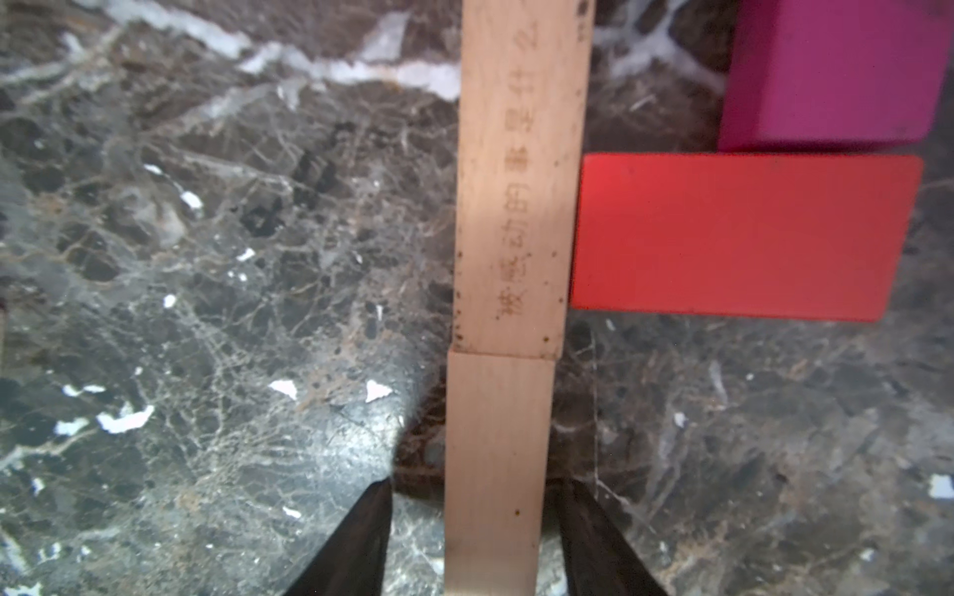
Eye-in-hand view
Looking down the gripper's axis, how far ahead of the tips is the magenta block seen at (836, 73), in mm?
8 mm

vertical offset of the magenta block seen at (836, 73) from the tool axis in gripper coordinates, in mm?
up by 96 mm

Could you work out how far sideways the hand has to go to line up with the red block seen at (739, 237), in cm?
right by 5.2 cm

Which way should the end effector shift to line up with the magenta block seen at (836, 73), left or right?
right

